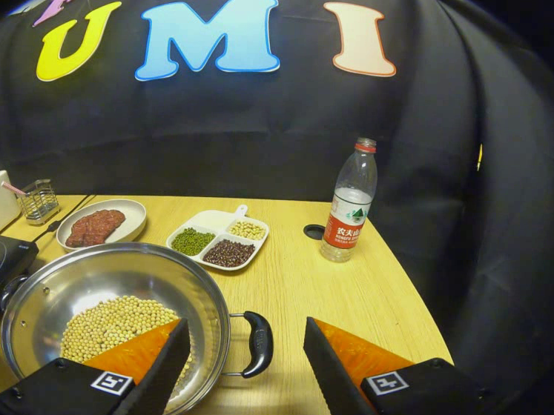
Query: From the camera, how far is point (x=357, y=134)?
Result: 0.569 meters from the camera.
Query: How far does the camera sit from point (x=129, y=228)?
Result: Approximately 0.427 meters.
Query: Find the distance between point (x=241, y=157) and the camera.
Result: Close to 0.581 meters.
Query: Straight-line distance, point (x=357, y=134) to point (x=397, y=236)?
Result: Straight line: 0.381 meters.
